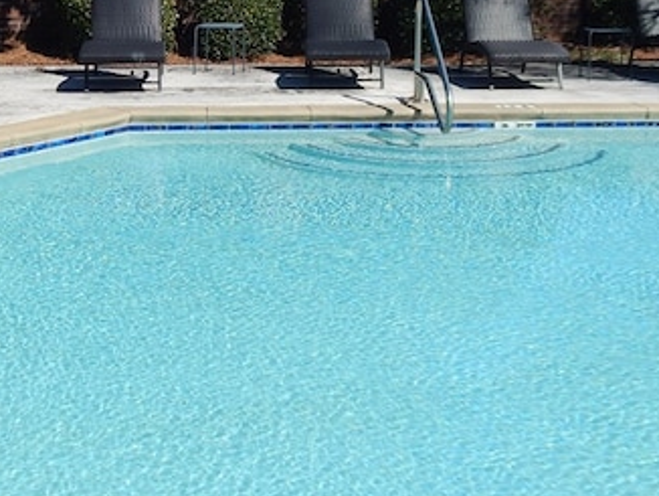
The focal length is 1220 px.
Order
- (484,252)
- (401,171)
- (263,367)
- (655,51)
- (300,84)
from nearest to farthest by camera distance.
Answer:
(263,367), (484,252), (401,171), (300,84), (655,51)

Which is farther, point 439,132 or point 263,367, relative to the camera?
point 439,132

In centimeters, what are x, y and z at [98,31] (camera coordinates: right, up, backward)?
(-234, 219, -1219)

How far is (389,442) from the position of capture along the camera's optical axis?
450 cm

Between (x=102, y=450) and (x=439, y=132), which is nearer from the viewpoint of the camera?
(x=102, y=450)

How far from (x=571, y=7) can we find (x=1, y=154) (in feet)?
29.8

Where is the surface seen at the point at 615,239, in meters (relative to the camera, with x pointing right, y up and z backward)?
(1.71, 0.05, -7.40)

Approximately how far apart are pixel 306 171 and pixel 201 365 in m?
3.97

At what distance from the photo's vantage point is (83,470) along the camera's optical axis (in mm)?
4168

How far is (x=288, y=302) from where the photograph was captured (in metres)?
6.06

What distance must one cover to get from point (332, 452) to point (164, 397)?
79cm

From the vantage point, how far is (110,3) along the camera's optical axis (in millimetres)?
12249

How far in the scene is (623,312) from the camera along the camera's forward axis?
606cm

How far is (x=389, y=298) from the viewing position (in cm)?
616

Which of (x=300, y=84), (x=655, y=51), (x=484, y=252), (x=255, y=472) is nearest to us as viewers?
(x=255, y=472)

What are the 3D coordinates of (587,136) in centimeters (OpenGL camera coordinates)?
(220, 95, -1046)

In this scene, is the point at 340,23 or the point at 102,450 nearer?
the point at 102,450

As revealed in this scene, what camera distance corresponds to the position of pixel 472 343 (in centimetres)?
558

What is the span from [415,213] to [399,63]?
22.3 feet

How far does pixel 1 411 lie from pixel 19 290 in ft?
5.15

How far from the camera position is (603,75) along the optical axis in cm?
1325

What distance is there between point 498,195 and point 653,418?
374 cm

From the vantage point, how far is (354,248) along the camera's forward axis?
7055 millimetres
